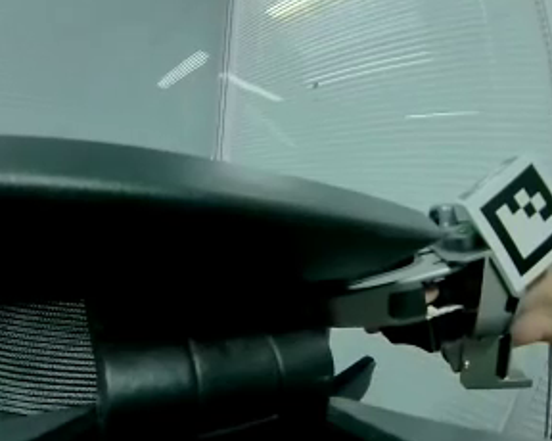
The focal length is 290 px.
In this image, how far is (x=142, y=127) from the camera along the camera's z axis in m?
1.014

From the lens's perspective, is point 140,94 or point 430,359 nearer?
point 430,359

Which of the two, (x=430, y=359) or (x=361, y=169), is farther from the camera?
(x=361, y=169)

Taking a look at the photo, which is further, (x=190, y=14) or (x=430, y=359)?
(x=190, y=14)

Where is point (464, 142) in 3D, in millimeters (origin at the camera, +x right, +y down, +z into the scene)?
(468, -198, 684)

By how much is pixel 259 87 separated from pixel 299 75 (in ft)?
0.644

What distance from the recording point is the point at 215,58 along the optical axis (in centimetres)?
124.4

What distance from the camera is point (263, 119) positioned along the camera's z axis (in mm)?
1122

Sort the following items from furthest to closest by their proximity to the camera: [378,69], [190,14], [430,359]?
[190,14], [378,69], [430,359]

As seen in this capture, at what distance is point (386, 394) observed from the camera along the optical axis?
74.8 centimetres

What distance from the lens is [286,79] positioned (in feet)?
3.454

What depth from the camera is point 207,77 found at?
4.005 feet

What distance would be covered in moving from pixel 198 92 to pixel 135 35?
1.144ft

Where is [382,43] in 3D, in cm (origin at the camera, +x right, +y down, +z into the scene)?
(33.1, -53.1, 82.3)

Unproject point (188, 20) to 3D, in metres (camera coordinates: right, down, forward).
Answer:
(-0.339, -0.893, 1.127)

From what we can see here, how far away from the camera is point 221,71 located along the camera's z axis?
1.267 meters

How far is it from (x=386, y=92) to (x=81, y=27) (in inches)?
40.56

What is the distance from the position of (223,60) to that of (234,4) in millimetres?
311

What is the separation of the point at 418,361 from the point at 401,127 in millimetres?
626

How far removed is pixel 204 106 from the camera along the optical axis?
1.213 metres

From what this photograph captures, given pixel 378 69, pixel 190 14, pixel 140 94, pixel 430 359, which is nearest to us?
pixel 430 359

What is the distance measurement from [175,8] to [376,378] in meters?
1.572

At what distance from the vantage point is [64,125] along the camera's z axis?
2.619ft
